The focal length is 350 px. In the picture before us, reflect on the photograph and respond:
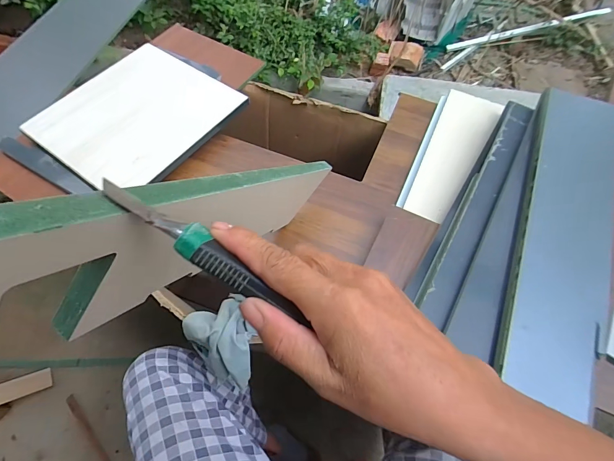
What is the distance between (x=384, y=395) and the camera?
0.502 ft

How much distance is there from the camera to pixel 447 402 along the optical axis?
155mm

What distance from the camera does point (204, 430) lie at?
1.688 feet

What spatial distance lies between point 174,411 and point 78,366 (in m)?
0.64

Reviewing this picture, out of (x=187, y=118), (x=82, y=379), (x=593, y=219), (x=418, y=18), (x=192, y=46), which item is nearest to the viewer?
(x=593, y=219)

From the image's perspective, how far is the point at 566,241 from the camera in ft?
1.74

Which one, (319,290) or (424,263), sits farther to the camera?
(424,263)

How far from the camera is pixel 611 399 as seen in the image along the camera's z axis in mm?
525

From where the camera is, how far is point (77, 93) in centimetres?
66.7

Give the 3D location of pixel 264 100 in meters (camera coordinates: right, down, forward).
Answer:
(-0.092, -0.282, 0.765)

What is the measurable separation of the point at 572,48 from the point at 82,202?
2362mm

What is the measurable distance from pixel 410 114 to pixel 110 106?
567 millimetres

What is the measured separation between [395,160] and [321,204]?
16.3 cm

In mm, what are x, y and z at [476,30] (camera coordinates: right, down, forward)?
(905, -1066, 1905)

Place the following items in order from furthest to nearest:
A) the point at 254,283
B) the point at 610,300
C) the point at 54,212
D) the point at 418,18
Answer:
the point at 418,18, the point at 610,300, the point at 254,283, the point at 54,212

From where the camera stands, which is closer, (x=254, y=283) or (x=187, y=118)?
(x=254, y=283)

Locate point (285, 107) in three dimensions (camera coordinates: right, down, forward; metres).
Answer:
(-0.048, -0.266, 0.764)

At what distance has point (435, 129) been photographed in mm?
660

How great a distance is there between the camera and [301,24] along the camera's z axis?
58.44 inches

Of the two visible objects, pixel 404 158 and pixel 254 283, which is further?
pixel 404 158

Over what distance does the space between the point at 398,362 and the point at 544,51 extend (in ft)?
7.38

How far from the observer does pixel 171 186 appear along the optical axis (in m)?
0.21

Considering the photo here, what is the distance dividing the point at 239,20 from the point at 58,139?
1012 millimetres
